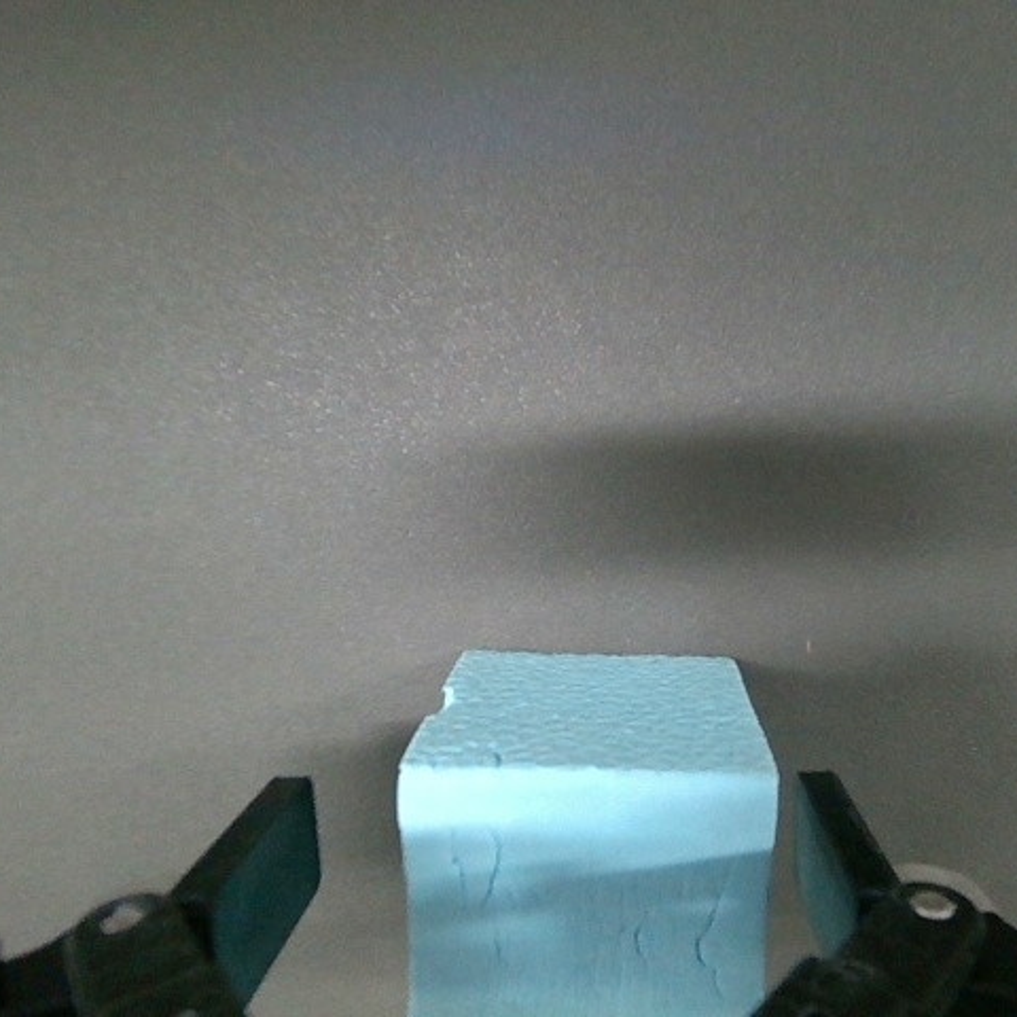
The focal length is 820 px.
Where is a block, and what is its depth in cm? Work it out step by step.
Position in the image: (587, 799)
Endpoints: (401, 833), (772, 833)
Size in the image = 772 - 401 = 371 px
Physical size ≈ 5.4 cm
Depth = focal length × physical size / size in the image = 820 × 5.4 / 371 = 11.9 cm
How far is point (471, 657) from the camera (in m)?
0.169
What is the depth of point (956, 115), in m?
0.158
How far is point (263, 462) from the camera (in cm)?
16.9
